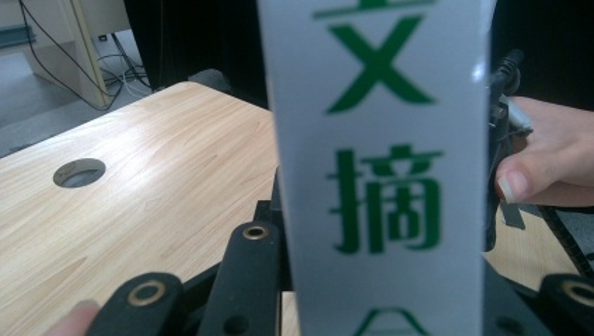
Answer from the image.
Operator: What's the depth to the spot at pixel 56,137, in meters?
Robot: 0.377 m
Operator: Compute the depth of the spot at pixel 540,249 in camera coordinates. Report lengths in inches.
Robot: 12.9 in
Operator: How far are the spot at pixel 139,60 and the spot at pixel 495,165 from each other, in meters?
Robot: 1.881 m
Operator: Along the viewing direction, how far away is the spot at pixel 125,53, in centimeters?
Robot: 156.2 cm
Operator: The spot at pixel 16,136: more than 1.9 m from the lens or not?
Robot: No
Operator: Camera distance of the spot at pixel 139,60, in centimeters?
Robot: 166.3 cm
